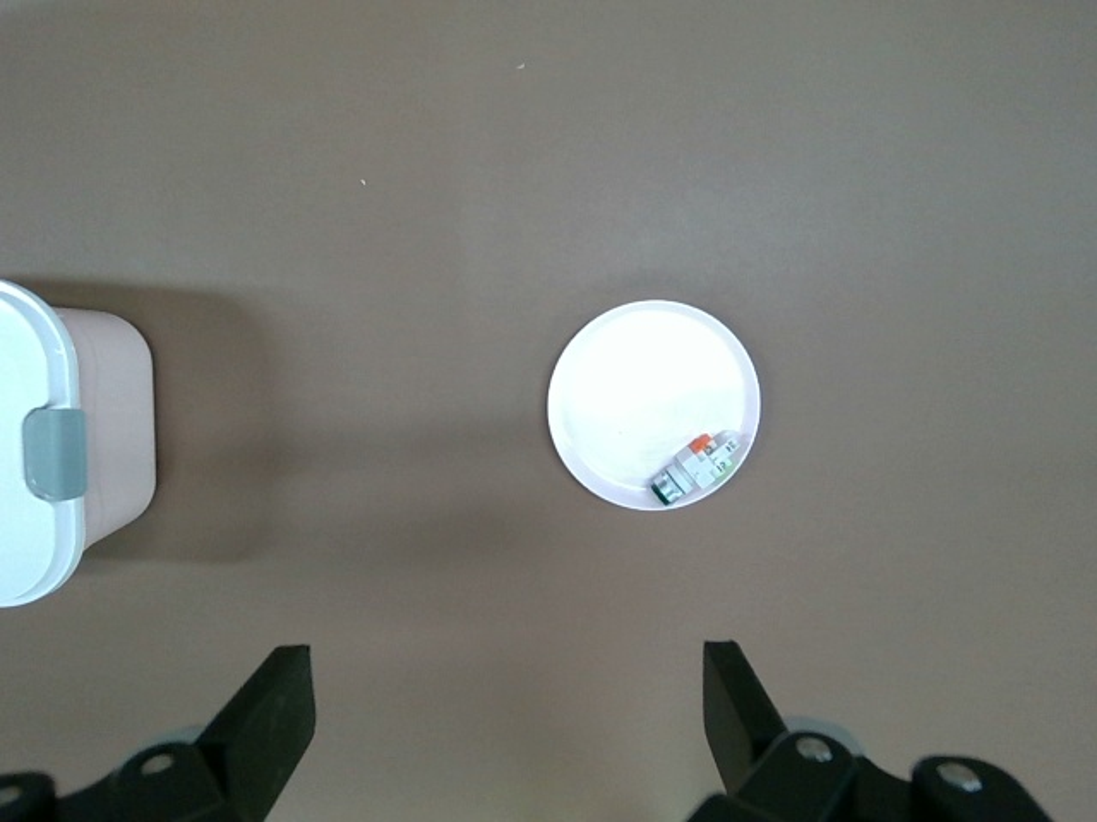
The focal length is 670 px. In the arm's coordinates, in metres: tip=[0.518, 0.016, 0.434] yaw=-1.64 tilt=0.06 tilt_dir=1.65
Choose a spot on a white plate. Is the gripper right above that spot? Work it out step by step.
White plate: at (657, 375)
Going straight down, the gripper lands at: (565, 420)
Error right in the picture: about 0.082 m
Error up in the picture: about 0.039 m
Picture right, in the arm's axes = (cos(yaw), sin(yaw)) = (cos(-1.64), sin(-1.64)) = (-0.069, -0.998)
Picture up, in the arm's axes = (-sin(yaw), cos(yaw)) = (0.998, -0.069)
Move = error right * picture right + error up * picture up = 0.082 * (-0.069, -0.998) + 0.039 * (0.998, -0.069) = (0.033, -0.085) m
New position = tip + move = (0.518, 0.016) + (0.033, -0.085) = (0.551, -0.069) m
Length of the move = sqrt(0.033^2 + (-0.085)^2) = 0.091 m
Lined up (within 0.02 m)? 0.091 >= 0.02, so no
